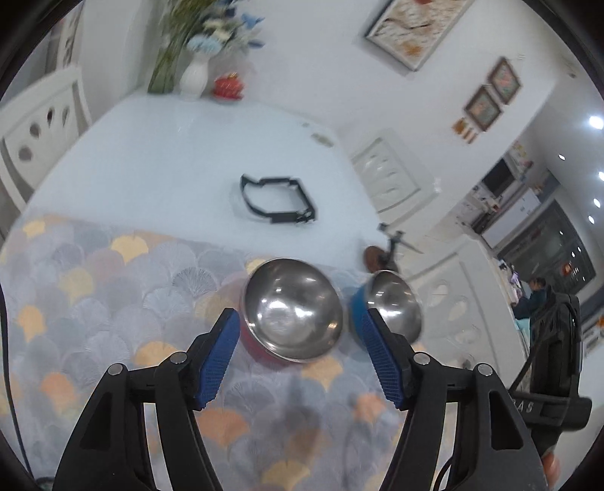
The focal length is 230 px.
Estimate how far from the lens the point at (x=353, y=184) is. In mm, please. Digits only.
623
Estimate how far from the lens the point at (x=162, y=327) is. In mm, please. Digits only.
213
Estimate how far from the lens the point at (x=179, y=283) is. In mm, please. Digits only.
251
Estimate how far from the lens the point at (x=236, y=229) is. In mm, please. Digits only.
351
